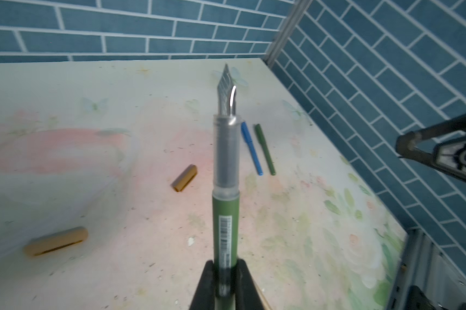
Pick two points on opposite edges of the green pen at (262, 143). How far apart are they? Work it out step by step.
Real size ~ 13.3 cm
Opposite edges: (256, 124), (274, 175)
Size in the image = sqrt((274 - 256)**2 + (175 - 124)**2) = 54 px
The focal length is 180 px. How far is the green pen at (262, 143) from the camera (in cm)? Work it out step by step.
Depth = focal length * real size / size in the image = 180 * 13.3 / 54 = 44.3 cm
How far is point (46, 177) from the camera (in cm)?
25.4
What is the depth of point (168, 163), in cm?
33.6
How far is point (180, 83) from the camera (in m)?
0.45
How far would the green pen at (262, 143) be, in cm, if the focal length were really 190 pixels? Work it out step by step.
Depth = focal length * real size / size in the image = 190 * 13.3 / 54 = 46.8 cm
